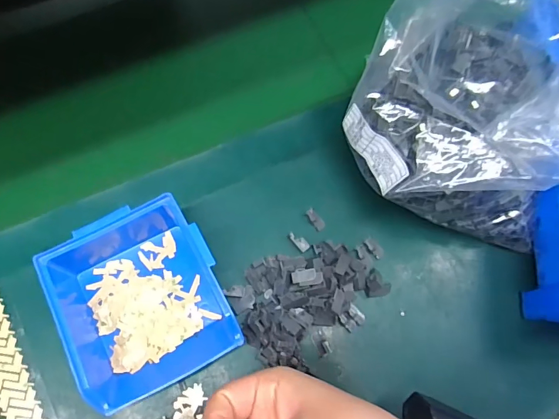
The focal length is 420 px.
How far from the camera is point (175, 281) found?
373mm

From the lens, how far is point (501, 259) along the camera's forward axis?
400 mm

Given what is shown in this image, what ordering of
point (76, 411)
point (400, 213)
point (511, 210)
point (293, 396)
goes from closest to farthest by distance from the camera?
1. point (293, 396)
2. point (76, 411)
3. point (511, 210)
4. point (400, 213)

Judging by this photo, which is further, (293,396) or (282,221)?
(282,221)

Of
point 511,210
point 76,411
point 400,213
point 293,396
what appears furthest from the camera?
point 400,213

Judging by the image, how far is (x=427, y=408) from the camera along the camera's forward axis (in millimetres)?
275

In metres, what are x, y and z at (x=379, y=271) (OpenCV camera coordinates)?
(0.091, 0.058, 0.388)

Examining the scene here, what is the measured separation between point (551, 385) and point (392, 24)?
0.321 m

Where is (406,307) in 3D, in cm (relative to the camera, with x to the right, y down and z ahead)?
(11.4, 8.9, 38.0)

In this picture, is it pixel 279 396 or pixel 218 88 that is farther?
pixel 218 88

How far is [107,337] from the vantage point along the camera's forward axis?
356mm

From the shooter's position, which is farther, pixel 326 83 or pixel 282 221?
pixel 326 83

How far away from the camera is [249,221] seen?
398 millimetres

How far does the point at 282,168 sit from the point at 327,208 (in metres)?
0.058

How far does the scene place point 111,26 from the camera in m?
0.506

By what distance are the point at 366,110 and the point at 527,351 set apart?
0.254m

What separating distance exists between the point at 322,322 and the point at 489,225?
0.550 ft

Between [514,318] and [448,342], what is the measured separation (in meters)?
0.065

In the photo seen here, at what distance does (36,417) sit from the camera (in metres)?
0.331

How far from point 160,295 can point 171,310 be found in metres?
0.017

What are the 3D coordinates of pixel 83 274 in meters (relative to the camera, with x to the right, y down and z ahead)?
(-0.180, 0.060, 0.368)

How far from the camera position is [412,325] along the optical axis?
376 millimetres

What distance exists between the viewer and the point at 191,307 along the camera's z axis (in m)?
0.365
